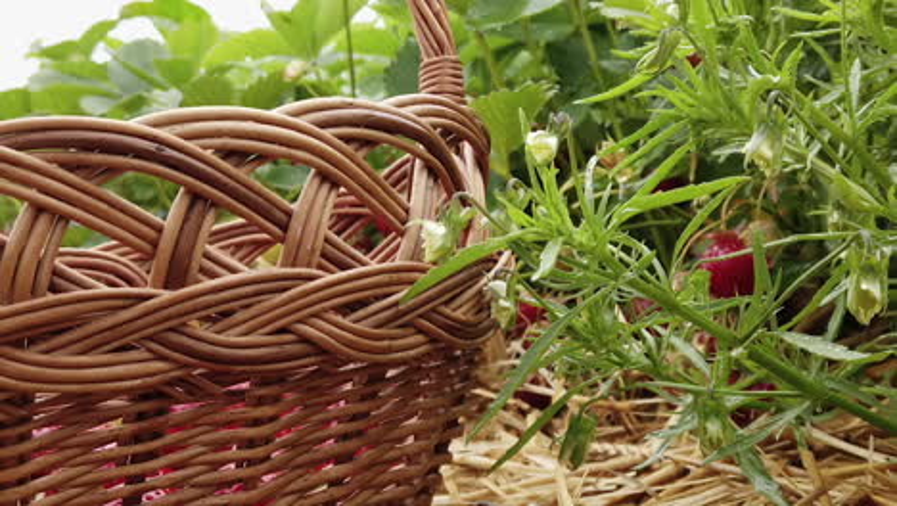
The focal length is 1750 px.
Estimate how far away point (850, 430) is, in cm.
71.3
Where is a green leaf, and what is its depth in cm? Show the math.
Pixel: (531, 361)
Opposite edges: (470, 436), (600, 290)
Span in the image = sqrt((600 - 470)^2 + (436 - 290)^2) = 195 px
Actual span ≈ 5.8 cm
Distance from the camera = focal length * actual span / span in the image = 1750 * 5.8 / 195 = 52.1 cm
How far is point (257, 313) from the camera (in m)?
0.523
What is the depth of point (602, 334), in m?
0.542
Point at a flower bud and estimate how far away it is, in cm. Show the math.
Pixel: (867, 282)
Opposite edges: (865, 324), (867, 248)
Span in the image = sqrt((867 - 865)^2 + (324 - 248)^2) = 76 px
Actual span ≈ 2.2 cm
Distance from the camera = focal length * actual span / span in the image = 1750 * 2.2 / 76 = 50.7 cm
